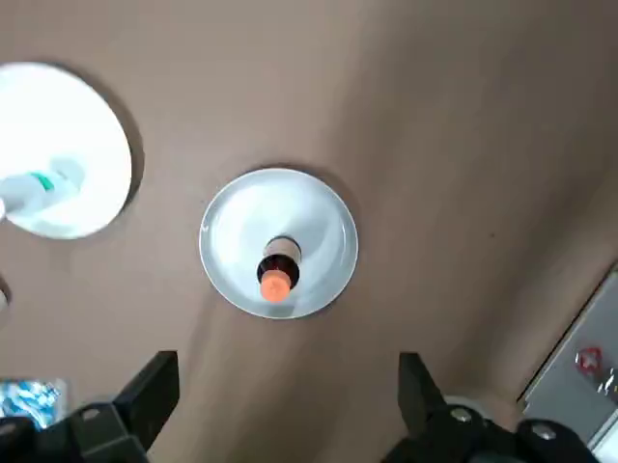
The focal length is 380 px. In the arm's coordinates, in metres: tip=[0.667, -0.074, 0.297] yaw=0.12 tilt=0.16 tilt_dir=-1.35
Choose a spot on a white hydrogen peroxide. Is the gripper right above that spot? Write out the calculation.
White hydrogen peroxide: at (39, 186)
Going straight down, the gripper lands at: (303, 210)
Gap right in the picture ≈ -0.266 m
Gap up in the picture ≈ 0.038 m
Picture right, in the arm's axes = (cos(yaw), sin(yaw)) = (cos(0.12), sin(0.12)) = (0.993, 0.120)
Picture up, in the arm's axes = (-sin(yaw), cos(yaw)) = (-0.120, 0.993)
Move = gap right · picture right + gap up · picture up = -0.266 · (0.993, 0.120) + 0.038 · (-0.120, 0.993) = (-0.269, 0.006) m
Goal = tip + move = (0.667, -0.074) + (-0.269, 0.006) = (0.398, -0.068) m
Distance to move = √((-0.269)² + 0.006²) = 0.269 m
Lined up (within 0.02 m)? 0.269 ≥ 0.02, so no
